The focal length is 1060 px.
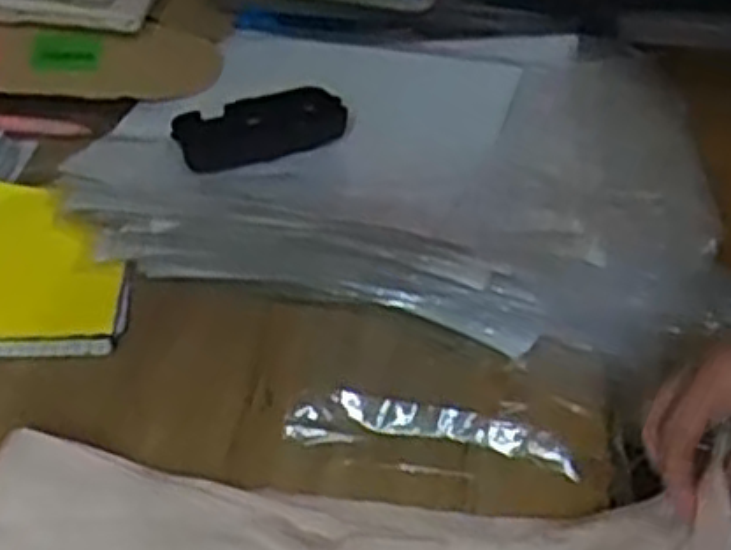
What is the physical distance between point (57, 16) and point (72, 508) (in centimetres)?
37.7

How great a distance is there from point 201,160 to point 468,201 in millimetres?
174

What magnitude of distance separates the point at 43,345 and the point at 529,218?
11.28 inches

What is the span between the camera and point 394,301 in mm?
601

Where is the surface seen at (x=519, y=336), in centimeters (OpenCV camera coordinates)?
(8.3, 3.4, 58.1)

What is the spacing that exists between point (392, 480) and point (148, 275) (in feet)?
0.654

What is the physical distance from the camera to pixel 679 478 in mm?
452

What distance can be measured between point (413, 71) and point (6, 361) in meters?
0.357

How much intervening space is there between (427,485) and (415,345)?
0.294 feet

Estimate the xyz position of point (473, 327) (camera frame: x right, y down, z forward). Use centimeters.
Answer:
(5.9, 2.9, 58.7)

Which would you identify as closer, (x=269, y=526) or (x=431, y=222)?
(x=269, y=526)

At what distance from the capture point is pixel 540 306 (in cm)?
57.8

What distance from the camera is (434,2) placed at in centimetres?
77.7

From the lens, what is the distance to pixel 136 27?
0.727 m

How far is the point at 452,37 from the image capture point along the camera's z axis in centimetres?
76.2

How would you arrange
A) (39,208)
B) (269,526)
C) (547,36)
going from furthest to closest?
(547,36), (39,208), (269,526)

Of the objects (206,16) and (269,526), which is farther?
(206,16)

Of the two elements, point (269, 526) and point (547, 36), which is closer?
point (269, 526)

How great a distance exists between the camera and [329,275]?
60.7cm

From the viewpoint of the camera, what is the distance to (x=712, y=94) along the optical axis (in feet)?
2.823

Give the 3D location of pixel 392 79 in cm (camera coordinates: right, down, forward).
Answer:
(1.9, -14.4, 78.0)

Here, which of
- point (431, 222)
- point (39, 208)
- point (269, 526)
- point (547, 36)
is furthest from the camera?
point (547, 36)

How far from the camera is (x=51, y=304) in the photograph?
0.609 meters
